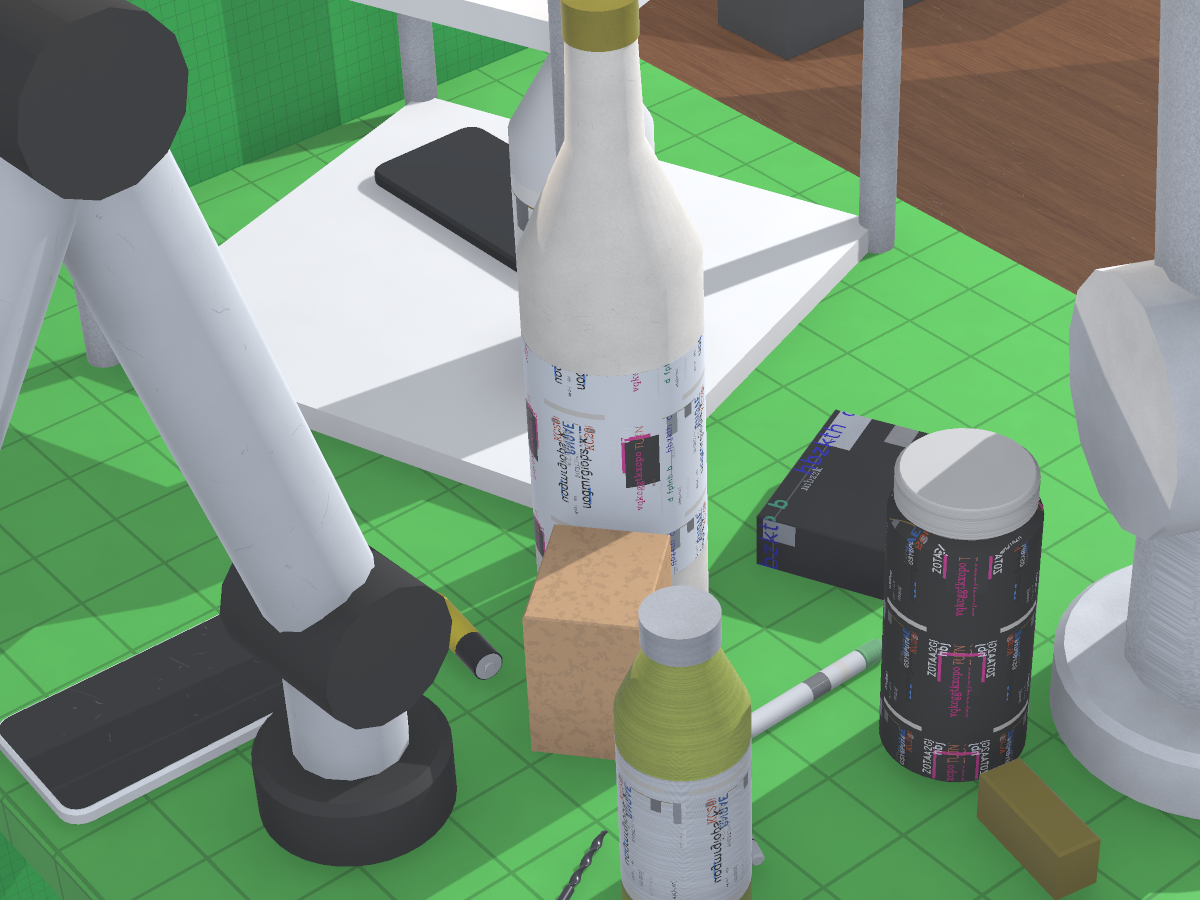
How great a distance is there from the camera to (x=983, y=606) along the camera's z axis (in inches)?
39.85

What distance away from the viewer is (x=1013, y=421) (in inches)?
50.19

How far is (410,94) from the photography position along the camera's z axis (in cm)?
152.3

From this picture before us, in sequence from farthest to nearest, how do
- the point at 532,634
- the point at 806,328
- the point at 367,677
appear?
the point at 806,328
the point at 532,634
the point at 367,677

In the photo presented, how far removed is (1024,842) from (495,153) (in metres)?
0.580

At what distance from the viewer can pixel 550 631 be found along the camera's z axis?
105.7 centimetres

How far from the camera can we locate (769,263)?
1371 mm

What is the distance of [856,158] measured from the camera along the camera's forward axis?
2.745 m

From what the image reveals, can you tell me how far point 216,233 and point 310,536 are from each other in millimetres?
521

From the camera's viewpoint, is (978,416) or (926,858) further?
(978,416)

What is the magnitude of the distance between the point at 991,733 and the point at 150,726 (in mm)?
352

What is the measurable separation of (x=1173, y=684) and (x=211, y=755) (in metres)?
0.397

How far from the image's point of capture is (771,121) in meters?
2.814

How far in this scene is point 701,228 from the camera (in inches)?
55.16

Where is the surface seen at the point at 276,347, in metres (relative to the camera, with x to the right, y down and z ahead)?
(-0.163, -0.052, 1.325)

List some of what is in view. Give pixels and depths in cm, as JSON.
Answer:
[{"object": "box", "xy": [835, 505], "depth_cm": 118.0}]

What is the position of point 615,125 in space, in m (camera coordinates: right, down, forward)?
(0.006, -0.126, 1.014)

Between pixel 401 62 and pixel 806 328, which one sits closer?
pixel 806 328
